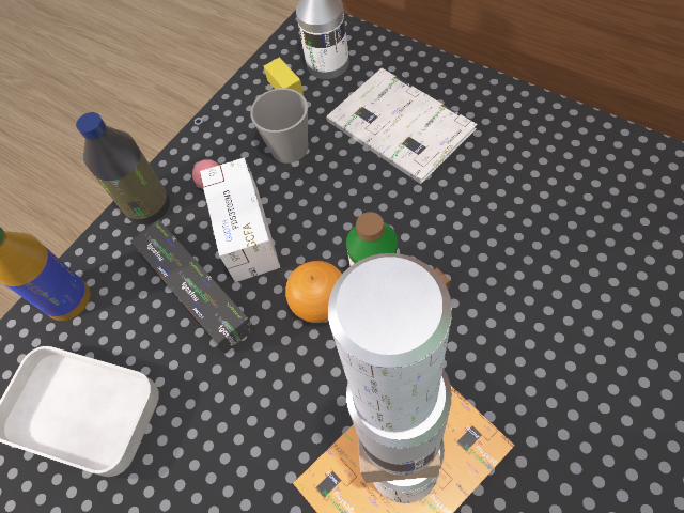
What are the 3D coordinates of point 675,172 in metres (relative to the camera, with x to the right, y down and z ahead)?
(0.447, -0.112, 0.784)

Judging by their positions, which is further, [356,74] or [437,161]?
[356,74]

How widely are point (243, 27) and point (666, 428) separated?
6.698 ft

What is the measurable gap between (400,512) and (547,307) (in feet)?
0.979

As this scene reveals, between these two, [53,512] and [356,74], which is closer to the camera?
[53,512]

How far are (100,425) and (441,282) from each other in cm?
58.3

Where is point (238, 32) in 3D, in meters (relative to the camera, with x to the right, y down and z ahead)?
(-0.390, -0.846, 2.212)

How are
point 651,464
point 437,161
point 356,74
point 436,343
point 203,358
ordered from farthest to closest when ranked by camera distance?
point 356,74
point 437,161
point 203,358
point 651,464
point 436,343

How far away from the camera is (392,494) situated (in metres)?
0.547

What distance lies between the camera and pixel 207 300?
723mm

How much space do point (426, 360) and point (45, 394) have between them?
63.5 cm

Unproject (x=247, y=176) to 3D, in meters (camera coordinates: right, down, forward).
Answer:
(-0.122, -0.103, 0.758)

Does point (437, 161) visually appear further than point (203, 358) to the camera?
Yes

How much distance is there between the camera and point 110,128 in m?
0.716

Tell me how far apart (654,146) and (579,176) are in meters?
0.116

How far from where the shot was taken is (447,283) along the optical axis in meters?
0.718

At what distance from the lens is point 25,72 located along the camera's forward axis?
2226 millimetres

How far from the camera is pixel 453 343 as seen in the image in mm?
703

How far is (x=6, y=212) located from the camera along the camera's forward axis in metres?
1.915

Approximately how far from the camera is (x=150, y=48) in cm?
221.9

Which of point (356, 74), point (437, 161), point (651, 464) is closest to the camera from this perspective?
point (651, 464)

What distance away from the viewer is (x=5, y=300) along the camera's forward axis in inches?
69.12

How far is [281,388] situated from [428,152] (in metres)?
0.384
